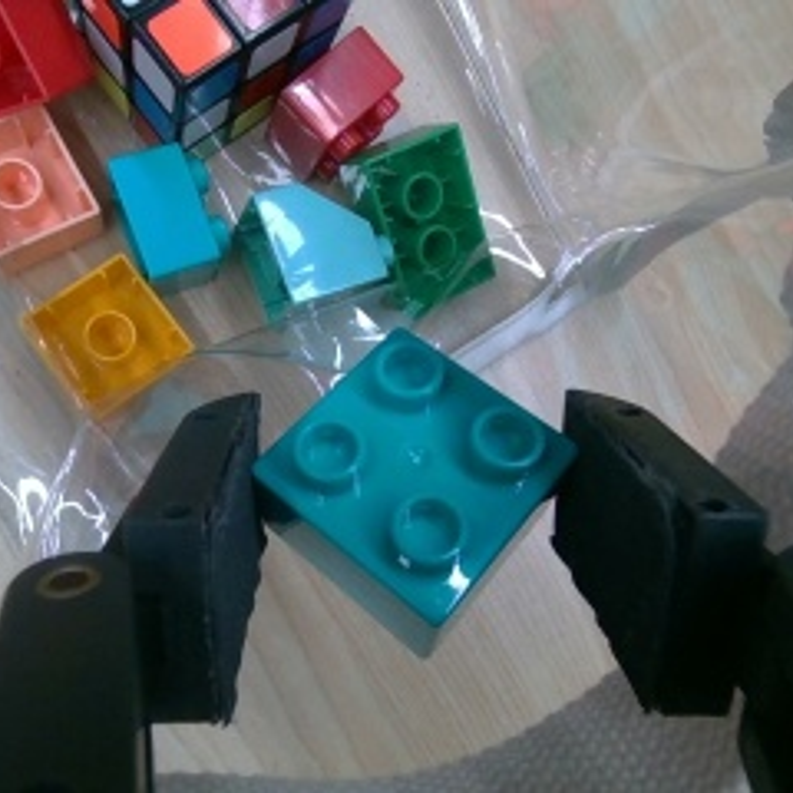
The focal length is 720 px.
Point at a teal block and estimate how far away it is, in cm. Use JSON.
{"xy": [180, 239], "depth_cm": 18.1}
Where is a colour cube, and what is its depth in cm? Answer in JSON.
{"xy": [199, 57], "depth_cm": 15.8}
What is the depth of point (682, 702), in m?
0.07
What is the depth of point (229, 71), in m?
0.17
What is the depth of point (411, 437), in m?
0.09
